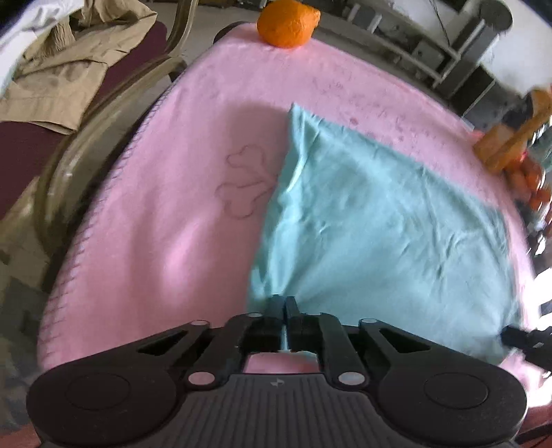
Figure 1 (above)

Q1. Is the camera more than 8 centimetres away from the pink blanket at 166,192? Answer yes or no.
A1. yes

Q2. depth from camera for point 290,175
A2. ~19.8 centimetres

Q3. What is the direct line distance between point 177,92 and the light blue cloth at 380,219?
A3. ~24.2 centimetres

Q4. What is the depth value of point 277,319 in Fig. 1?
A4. ~10.5 centimetres

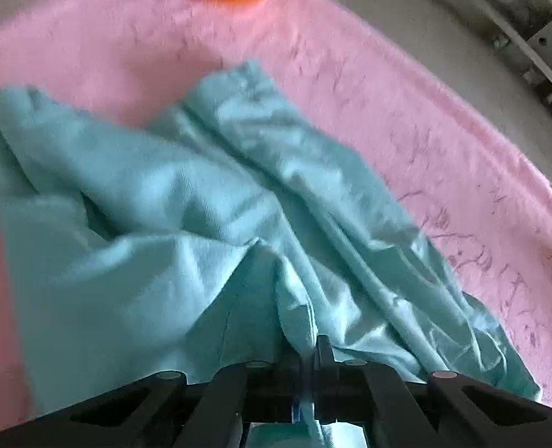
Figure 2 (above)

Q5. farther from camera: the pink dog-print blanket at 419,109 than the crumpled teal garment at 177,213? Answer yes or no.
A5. yes

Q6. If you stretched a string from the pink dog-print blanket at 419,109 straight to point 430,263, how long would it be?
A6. ~16.5 centimetres

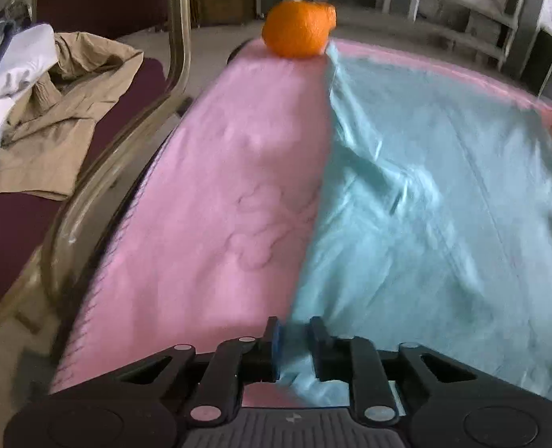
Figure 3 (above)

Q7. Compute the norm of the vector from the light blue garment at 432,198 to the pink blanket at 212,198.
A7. ~17.2 centimetres

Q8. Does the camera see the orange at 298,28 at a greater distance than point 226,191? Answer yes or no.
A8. yes

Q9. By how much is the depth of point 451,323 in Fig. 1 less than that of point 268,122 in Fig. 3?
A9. 8.1 centimetres

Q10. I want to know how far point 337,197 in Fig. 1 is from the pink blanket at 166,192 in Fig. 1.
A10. ~13.8 centimetres

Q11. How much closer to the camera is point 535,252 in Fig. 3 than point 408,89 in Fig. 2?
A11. 16.0 centimetres

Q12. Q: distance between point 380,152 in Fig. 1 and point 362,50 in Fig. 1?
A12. ~202.8 centimetres

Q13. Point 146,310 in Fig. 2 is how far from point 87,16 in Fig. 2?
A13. ~20.4 centimetres

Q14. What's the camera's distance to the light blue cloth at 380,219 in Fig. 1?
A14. ~22.2 centimetres

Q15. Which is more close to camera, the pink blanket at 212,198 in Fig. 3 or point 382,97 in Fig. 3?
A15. the pink blanket at 212,198 in Fig. 3

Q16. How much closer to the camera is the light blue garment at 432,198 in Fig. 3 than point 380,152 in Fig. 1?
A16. 5.7 centimetres

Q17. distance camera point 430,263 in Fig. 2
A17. ~23.2 centimetres

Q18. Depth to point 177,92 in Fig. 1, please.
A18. ~22.2 centimetres

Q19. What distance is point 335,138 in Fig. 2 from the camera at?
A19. ~26.1 centimetres

